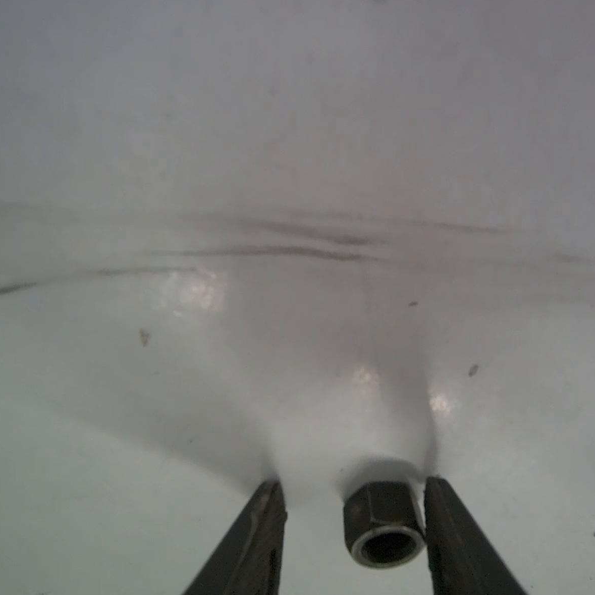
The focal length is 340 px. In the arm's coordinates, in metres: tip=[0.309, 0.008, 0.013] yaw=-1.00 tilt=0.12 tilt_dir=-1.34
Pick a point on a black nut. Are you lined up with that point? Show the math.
Black nut: at (383, 522)
Where the gripper would land: (341, 493)
Offset right in the picture ≈ 0.010 m
Offset up in the picture ≈ 0.001 m
Picture right, in the arm's axes = (cos(yaw), sin(yaw)) = (cos(-1.00), sin(-1.00)) = (0.540, -0.841)
Picture up, in the arm's axes = (-sin(yaw), cos(yaw)) = (0.841, 0.540)
Move = offset right × picture right + offset up × picture up = 0.010 × (0.540, -0.841) + 0.001 × (0.841, 0.540) = (0.006, -0.008) m
Goal = tip + move = (0.309, 0.008) + (0.006, -0.008) = (0.315, 0.000) m
Length of the move = √(0.006² + (-0.008)²) = 0.010 m
Lined up (within 0.02 m)? 0.010 < 0.02, so yes
